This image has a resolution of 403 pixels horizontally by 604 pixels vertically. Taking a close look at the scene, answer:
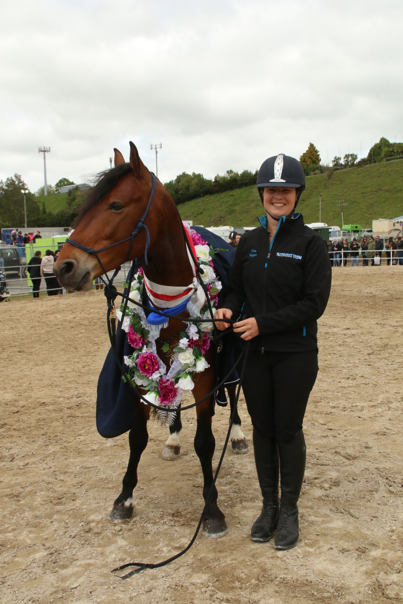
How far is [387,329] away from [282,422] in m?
5.75

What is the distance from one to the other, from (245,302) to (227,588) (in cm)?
140

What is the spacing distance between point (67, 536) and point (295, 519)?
1271mm

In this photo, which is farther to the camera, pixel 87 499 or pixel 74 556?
pixel 87 499

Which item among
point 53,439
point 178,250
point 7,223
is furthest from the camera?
point 7,223

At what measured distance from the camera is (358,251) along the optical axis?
2011cm

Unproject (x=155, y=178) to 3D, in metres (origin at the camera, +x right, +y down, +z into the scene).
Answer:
(-0.24, -0.66, 2.35)

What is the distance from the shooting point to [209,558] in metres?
2.24

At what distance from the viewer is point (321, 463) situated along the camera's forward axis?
3260 millimetres

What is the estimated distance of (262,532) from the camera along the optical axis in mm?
2373

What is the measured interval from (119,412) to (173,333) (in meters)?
0.61

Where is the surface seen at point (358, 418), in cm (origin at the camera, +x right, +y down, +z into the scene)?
(141, 105, 397)

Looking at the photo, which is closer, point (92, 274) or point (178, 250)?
point (92, 274)

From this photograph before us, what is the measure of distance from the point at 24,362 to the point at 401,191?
174ft

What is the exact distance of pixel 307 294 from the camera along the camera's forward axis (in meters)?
2.24

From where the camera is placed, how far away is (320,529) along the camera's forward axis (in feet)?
8.03

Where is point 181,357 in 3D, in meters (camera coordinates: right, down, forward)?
(-0.11, 0.31, 2.50)

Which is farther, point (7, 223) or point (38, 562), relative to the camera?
point (7, 223)

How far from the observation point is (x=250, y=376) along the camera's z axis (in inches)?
93.7

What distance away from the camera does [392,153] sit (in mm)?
66500

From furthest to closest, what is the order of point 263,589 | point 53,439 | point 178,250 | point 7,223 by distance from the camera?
1. point 7,223
2. point 53,439
3. point 178,250
4. point 263,589

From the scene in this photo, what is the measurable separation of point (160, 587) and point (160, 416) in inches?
39.2

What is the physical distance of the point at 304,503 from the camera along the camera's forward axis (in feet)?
8.99
